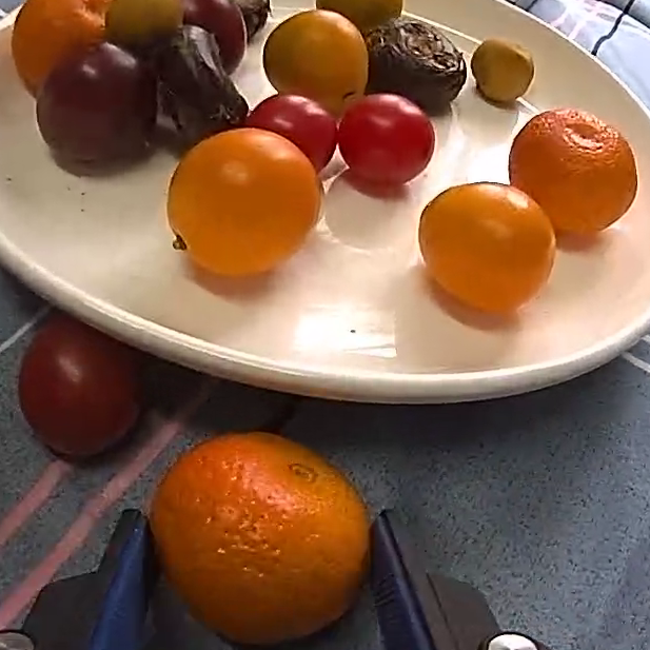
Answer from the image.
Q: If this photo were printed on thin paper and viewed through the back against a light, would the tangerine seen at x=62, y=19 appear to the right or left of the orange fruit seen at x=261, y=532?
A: right
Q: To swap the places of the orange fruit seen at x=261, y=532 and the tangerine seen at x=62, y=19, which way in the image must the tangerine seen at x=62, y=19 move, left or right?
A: right
